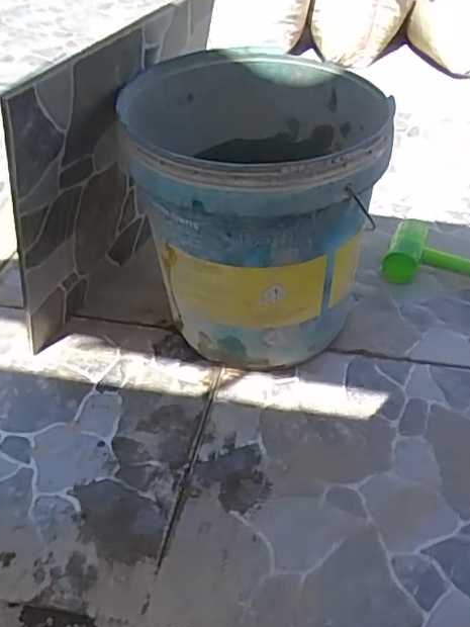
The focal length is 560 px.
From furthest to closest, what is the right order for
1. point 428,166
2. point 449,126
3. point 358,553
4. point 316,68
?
1. point 449,126
2. point 428,166
3. point 316,68
4. point 358,553

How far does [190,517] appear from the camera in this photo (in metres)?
0.64

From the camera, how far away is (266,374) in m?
0.78

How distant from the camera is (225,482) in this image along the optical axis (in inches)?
26.06

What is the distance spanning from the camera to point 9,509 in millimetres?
651

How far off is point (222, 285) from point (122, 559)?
322 millimetres

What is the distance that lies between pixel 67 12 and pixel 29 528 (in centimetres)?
153.8

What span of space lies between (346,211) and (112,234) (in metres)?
0.41

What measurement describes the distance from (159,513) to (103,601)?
105mm

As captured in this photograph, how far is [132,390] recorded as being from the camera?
2.515 ft

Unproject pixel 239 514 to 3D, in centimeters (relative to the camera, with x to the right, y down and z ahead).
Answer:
(0.5, 22.9, 63.4)

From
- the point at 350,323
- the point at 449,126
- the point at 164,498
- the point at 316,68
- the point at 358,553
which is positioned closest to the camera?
the point at 358,553

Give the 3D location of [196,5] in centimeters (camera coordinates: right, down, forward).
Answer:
(-4.6, -38.3, 73.4)

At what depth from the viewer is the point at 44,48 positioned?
5.112 feet

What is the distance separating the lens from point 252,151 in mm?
832

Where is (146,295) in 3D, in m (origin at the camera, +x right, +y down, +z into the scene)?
(-0.137, -0.026, 0.893)

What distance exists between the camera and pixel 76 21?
166.2 centimetres

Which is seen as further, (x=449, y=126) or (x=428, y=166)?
(x=449, y=126)

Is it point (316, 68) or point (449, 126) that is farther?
point (449, 126)

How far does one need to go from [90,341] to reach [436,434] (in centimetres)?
49.8

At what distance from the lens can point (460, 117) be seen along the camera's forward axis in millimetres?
1267

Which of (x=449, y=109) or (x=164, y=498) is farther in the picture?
(x=449, y=109)

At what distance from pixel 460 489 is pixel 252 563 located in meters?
0.26
